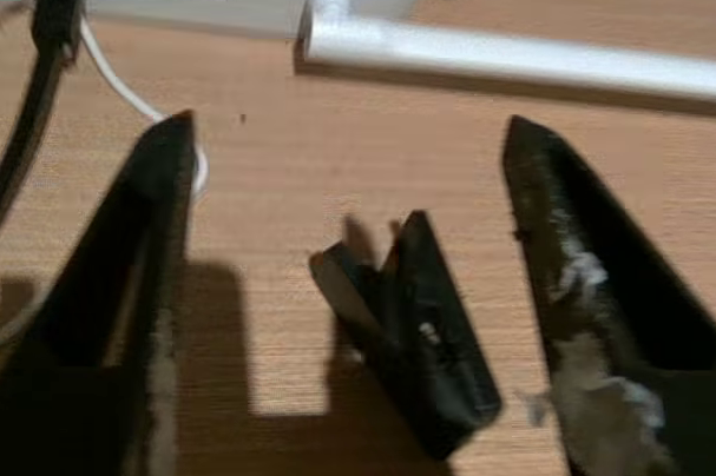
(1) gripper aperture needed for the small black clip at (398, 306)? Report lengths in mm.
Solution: 27
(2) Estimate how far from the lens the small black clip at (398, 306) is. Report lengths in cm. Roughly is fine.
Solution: 18
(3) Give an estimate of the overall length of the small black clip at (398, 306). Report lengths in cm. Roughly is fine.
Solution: 4
